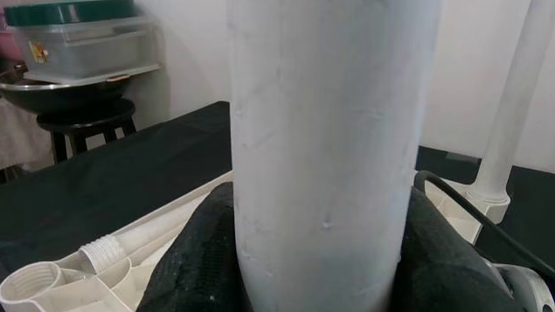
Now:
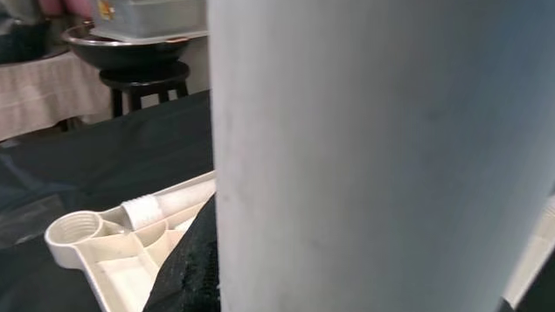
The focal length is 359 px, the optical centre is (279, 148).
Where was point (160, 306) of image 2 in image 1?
on the gripper
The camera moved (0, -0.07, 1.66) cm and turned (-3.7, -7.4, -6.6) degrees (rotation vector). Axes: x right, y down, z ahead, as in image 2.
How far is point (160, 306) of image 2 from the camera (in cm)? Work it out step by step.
Match in image 1: it moves with the camera, so can't triangulate
Depth by eye ~ 6.2 cm
